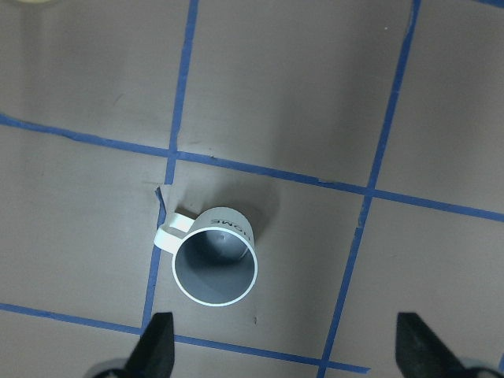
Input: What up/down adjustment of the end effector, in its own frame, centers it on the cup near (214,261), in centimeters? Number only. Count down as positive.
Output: 6.3
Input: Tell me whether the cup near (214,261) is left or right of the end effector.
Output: left
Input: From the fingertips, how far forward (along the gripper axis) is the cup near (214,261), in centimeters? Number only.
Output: 28.5
